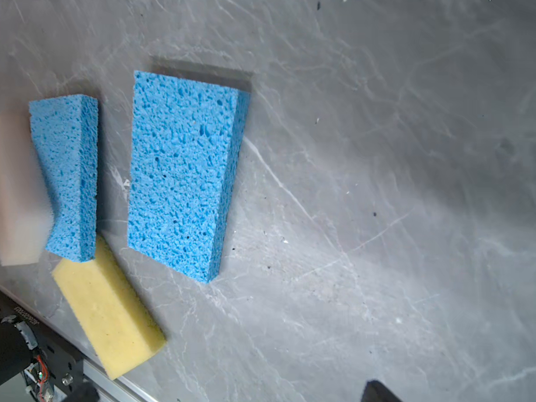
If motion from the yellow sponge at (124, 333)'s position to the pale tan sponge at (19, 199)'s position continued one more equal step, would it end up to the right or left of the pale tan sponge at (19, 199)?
Left
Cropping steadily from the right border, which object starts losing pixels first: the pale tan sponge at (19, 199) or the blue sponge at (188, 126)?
The blue sponge
